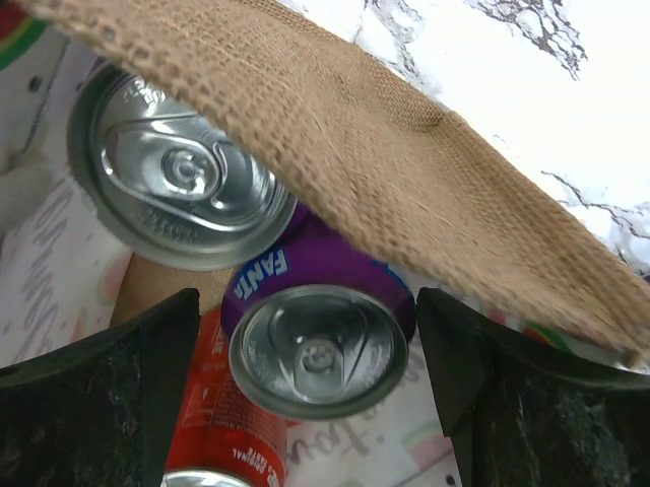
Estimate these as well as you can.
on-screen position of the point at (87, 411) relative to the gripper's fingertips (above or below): Below.
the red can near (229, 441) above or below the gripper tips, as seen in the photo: Below.
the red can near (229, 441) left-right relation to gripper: Left.
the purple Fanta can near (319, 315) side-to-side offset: Right: 0.4 cm.
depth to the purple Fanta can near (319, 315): 11.5 cm.
